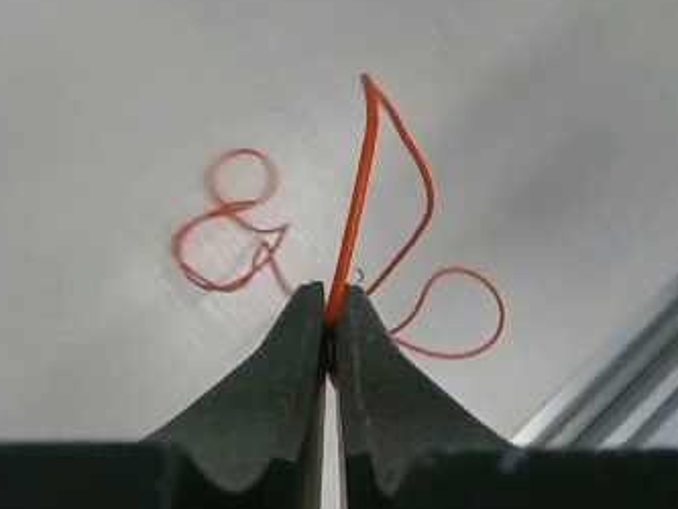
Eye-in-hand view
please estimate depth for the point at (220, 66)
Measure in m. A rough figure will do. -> 0.41 m.
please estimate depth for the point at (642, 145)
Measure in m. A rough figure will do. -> 0.48 m.
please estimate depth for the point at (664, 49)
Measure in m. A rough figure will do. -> 0.49 m.
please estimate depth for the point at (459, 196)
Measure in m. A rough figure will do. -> 0.45 m.
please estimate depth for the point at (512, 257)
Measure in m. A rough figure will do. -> 0.45 m.
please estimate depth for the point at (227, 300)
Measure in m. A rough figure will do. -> 0.41 m.
